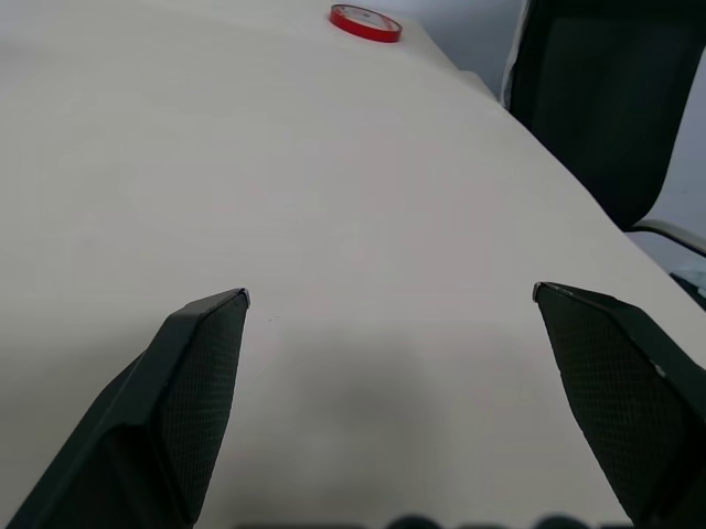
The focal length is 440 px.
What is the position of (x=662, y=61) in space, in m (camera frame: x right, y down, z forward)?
(0.571, -0.368, 0.780)

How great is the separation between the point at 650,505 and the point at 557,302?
0.131 ft

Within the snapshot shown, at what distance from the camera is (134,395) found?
0.061m

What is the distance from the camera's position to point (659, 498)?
0.065m

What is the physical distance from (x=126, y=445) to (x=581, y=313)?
0.081 meters

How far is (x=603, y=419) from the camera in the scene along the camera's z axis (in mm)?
77

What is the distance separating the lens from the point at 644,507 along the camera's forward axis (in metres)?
0.068

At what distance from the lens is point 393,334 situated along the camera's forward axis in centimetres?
15.6

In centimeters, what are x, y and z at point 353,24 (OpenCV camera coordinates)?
(0.8, -29.9, 53.9)

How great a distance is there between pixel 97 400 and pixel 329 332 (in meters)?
0.091

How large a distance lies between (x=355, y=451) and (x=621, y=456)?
0.065 metres

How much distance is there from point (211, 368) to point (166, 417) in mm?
17

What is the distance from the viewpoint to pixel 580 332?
8.4 centimetres

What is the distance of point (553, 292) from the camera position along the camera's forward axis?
0.318ft

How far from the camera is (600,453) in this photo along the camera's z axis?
7.8 centimetres

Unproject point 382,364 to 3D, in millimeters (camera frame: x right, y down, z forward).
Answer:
(12, 33, 144)

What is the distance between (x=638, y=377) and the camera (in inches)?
2.68
